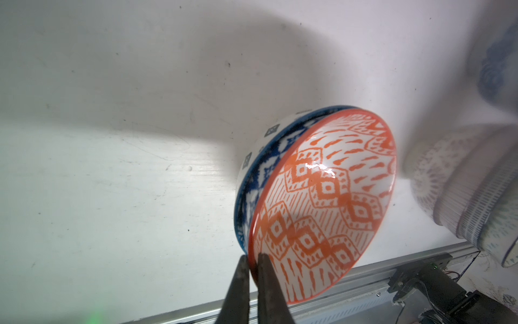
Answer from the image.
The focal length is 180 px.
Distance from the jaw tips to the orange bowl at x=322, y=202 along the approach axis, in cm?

5.8 cm.

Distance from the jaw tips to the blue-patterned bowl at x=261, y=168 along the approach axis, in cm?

1.1 cm.

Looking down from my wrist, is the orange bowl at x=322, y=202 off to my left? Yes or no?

No.

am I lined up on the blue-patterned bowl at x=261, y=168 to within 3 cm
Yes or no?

No.

